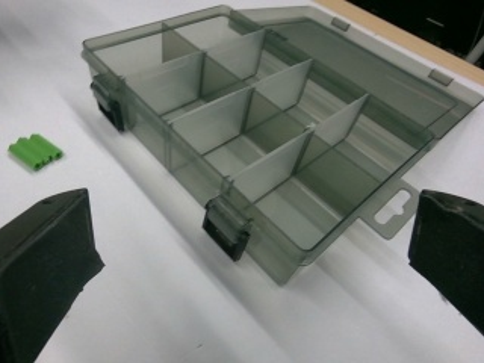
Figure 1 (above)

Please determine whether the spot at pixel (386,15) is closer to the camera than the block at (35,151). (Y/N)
N

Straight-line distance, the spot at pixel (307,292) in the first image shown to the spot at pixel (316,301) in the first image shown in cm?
0.6 centimetres

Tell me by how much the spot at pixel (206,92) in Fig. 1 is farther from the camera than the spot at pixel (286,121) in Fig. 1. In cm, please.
4.7 centimetres

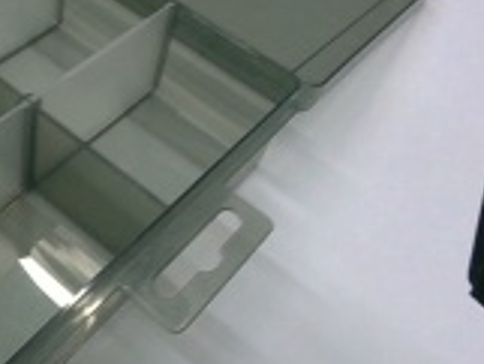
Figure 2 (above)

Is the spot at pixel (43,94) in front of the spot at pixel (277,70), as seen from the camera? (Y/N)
Y

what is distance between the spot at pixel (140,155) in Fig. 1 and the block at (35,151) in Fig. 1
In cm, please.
6.2 centimetres

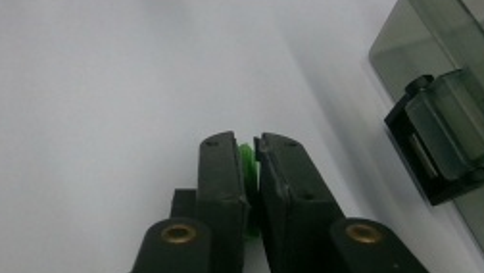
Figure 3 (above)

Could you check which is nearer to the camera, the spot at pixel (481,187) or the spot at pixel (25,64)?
The spot at pixel (481,187)

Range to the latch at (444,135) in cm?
9.6 centimetres

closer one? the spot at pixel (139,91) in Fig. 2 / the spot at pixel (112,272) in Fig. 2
The spot at pixel (112,272) in Fig. 2

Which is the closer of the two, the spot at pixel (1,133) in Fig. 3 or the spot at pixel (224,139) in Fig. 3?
The spot at pixel (224,139) in Fig. 3

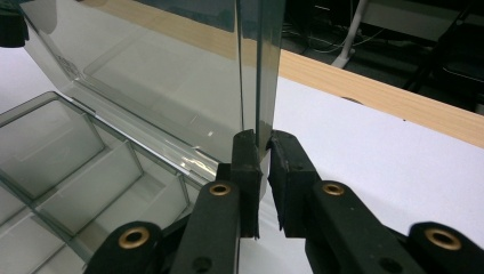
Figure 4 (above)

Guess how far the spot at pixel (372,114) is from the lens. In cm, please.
25.1 centimetres

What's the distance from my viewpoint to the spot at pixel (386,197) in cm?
19.1 centimetres

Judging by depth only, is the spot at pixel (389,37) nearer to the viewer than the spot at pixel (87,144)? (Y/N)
N

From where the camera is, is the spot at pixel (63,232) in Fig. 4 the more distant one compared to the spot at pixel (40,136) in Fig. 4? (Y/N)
N

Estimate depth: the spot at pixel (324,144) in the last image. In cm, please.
22.6 centimetres

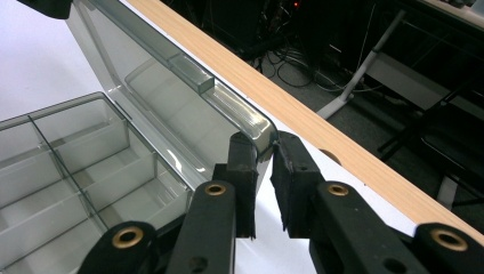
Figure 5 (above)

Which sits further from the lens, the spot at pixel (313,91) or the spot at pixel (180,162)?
The spot at pixel (313,91)

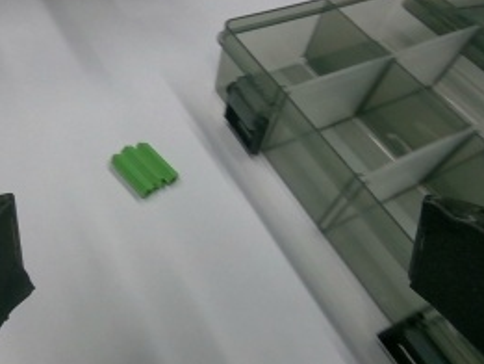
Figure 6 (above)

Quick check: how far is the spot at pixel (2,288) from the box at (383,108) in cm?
19.2 centimetres

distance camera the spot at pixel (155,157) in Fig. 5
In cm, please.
22.7 centimetres

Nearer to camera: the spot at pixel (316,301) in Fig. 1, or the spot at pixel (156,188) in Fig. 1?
The spot at pixel (316,301) in Fig. 1

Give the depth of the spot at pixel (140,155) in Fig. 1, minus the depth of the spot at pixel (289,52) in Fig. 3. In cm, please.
7.7 centimetres

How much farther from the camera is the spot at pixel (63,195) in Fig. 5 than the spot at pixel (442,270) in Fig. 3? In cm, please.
10.6 centimetres

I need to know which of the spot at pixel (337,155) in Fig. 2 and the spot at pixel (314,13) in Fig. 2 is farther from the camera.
The spot at pixel (314,13) in Fig. 2

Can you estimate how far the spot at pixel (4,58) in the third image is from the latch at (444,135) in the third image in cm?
12.5 centimetres

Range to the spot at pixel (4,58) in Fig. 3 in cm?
12.6 centimetres

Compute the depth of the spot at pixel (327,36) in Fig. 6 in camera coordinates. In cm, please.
22.6 centimetres

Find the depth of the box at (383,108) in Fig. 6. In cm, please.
21.5 centimetres

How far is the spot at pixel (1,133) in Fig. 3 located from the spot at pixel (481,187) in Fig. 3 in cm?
12.7 centimetres

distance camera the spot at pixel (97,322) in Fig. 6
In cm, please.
14.4 centimetres

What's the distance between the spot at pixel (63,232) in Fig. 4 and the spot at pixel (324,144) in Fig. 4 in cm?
20.7 centimetres

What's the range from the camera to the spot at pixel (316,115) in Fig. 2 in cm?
25.2 centimetres

